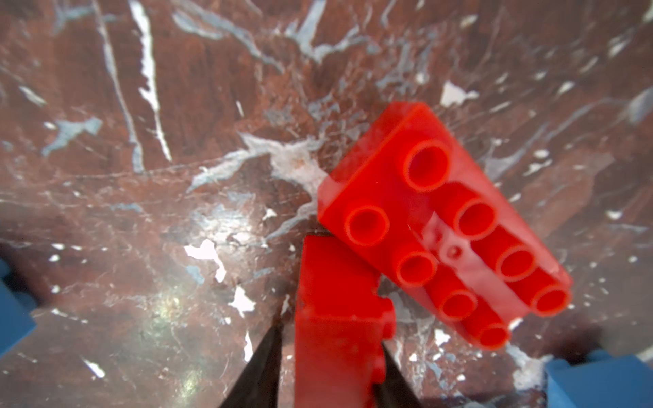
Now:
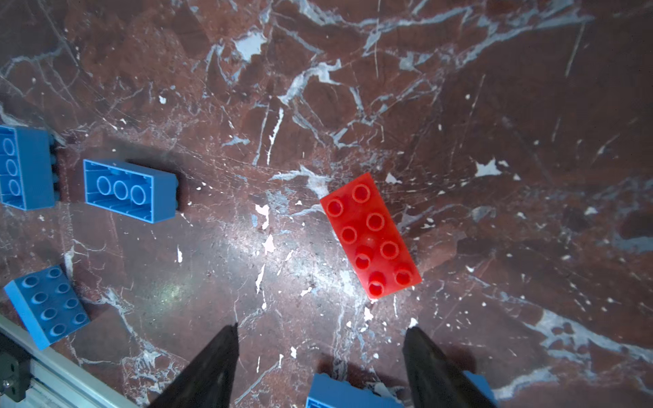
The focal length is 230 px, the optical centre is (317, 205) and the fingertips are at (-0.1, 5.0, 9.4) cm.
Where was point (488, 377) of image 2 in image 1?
[626, 346]
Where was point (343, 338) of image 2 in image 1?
[408, 375]
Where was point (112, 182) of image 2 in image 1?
out of view
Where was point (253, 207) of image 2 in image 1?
[183, 253]
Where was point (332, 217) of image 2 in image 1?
[362, 246]
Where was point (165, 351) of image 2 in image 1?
out of view
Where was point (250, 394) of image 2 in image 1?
out of view
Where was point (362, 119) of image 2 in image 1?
out of view
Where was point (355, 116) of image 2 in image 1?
out of view
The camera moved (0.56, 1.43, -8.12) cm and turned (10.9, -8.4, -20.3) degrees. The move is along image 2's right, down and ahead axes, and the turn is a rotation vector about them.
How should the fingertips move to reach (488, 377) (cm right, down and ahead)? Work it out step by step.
In image 1: (626, 346)
Lens distortion: small
Corrected for the turn = (626, 346) rotated by (-10.9, 8.4, 20.3) degrees = (726, 643)
Parallax in y = 643 - 377 = 266 px
Pixels from centre = 643 - 205 = 438 px
Depth = (focal length * move down - pixels from centre * move ahead) / parallax = (230 * 1.43 - 438 * (-8.12)) / 266 = (328.9 - (-3556.56)) / 266 = 3885.46 / 266 = 14.6 cm
Right of the camera ≈ 10.9 cm
Down from the camera ≈ 10.3 cm
Offset = (right, down, depth) - fingertips = (10.9, 10.3, 14.6) - (-0.1, 5.0, 9.4) = (11.0, 5.3, 5.2) cm
Between the fingers? no
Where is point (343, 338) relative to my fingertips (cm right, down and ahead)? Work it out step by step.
In image 1: (408, 375)
Lens distortion: small
Corrected for the turn = (408, 375) rotated by (-10.9, 8.4, 20.3) degrees = (379, 504)
Parallax in y = 504 - 338 = 166 px
Pixels from centre = 504 - 205 = 299 px
Depth = (focal length * move down - pixels from centre * move ahead) / parallax = (230 * 1.43 - 299 * (-8.12)) / 166 = (328.9 - (-2427.88)) / 166 = 2756.78 / 166 = 16.6 cm
Right of the camera ≈ 1.9 cm
Down from the camera ≈ 9.0 cm
Offset = (right, down, depth) - fingertips = (1.9, 9.0, 16.6) - (-0.1, 5.0, 9.4) = (2.0, 4.0, 7.2) cm
Between the fingers? no
